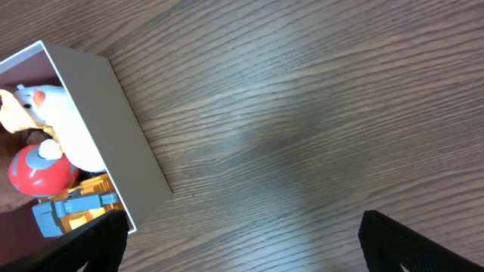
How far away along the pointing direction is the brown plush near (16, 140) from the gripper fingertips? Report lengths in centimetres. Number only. 16.4
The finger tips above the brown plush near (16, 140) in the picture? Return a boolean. False
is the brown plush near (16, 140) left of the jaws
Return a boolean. True
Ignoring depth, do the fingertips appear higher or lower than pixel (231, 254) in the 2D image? Higher
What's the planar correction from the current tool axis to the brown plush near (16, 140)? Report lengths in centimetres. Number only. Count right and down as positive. (-24.4, 4.5)
